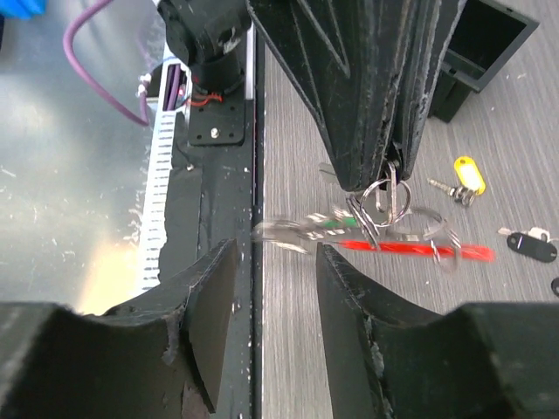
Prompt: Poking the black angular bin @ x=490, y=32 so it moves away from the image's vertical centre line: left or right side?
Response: left

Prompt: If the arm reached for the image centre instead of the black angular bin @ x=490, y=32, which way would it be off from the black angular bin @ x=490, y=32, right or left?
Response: left

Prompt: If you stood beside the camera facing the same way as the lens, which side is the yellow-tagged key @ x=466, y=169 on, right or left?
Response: right

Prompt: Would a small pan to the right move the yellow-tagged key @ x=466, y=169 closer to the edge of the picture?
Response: no

